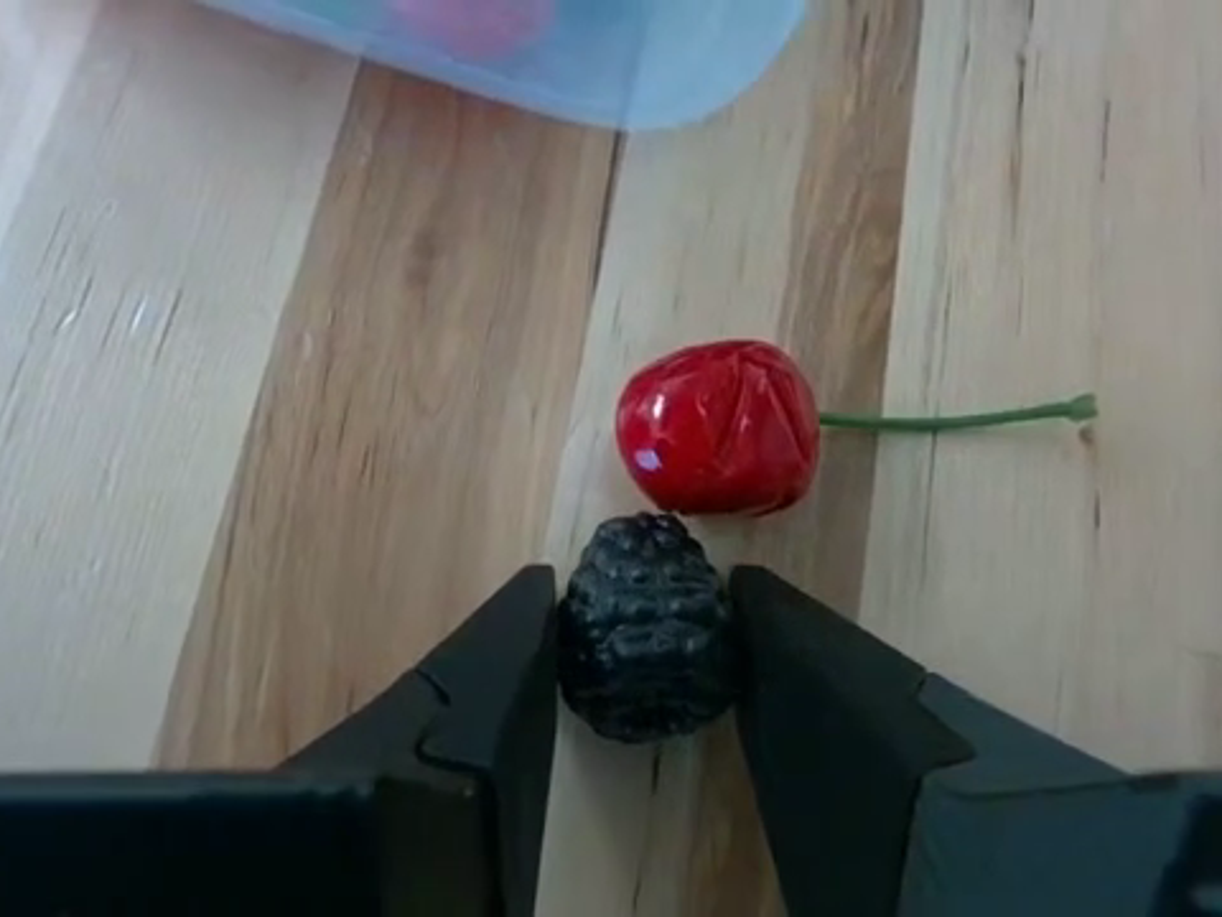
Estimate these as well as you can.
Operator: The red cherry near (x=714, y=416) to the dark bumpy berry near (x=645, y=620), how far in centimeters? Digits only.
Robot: 2.5
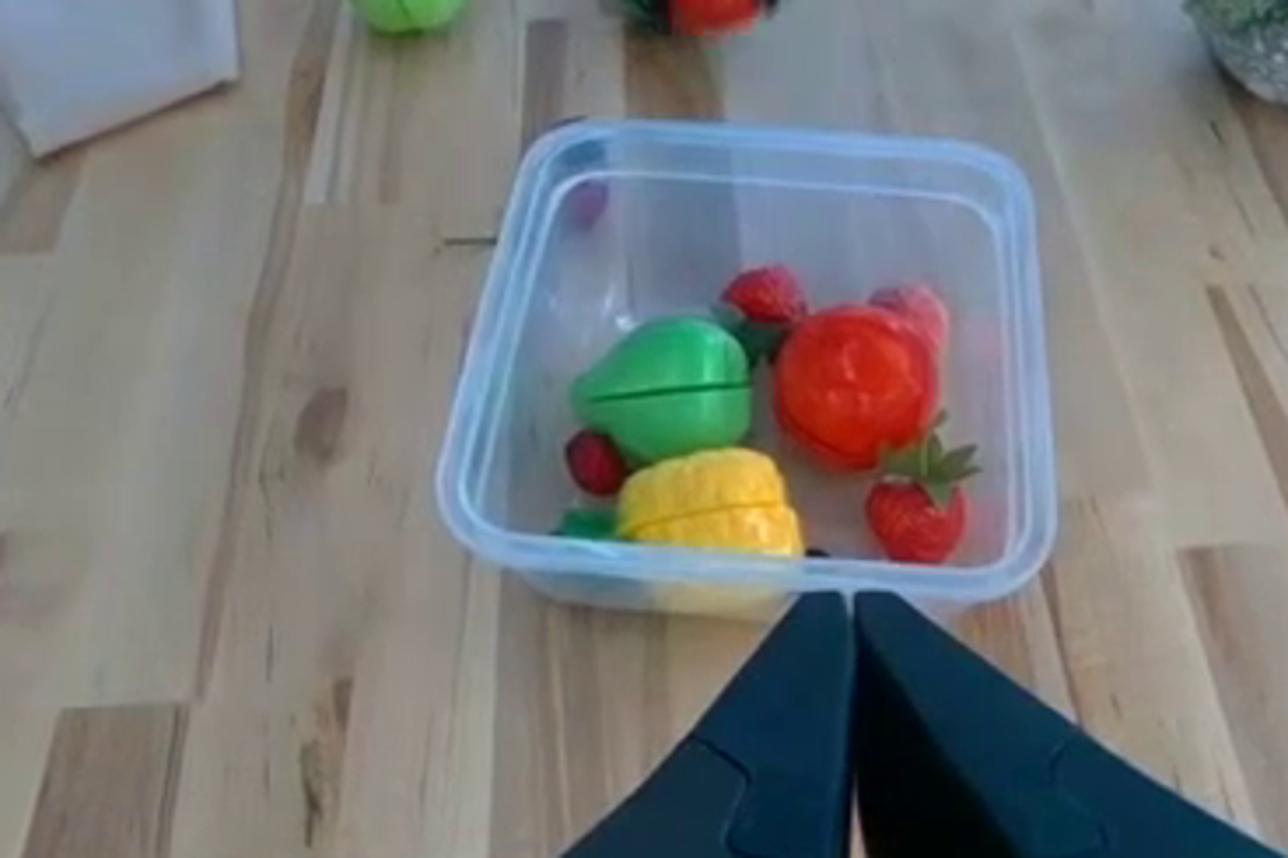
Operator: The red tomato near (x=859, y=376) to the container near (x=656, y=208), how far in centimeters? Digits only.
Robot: 10.1
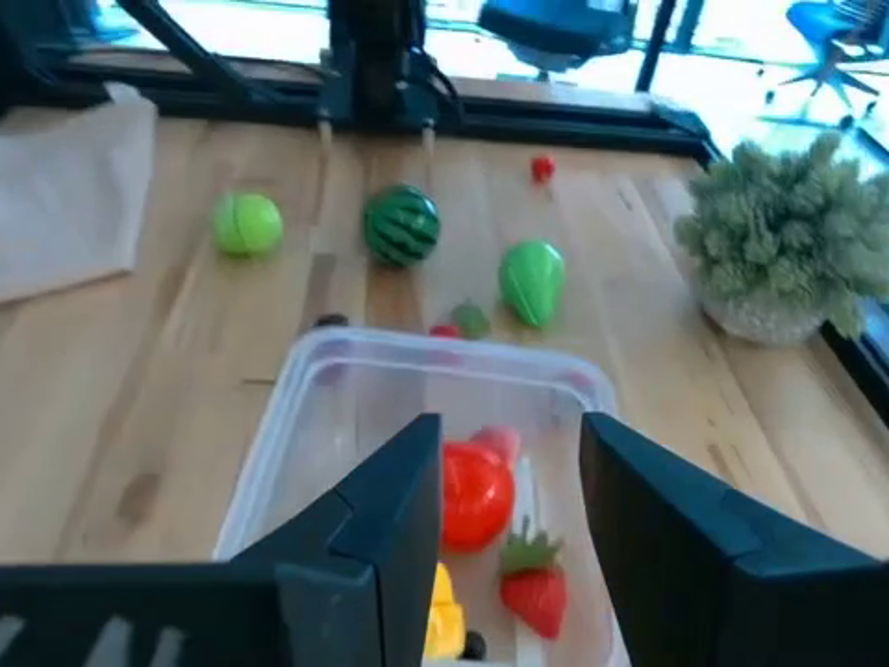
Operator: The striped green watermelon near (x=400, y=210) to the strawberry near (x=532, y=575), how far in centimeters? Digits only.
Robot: 27.3
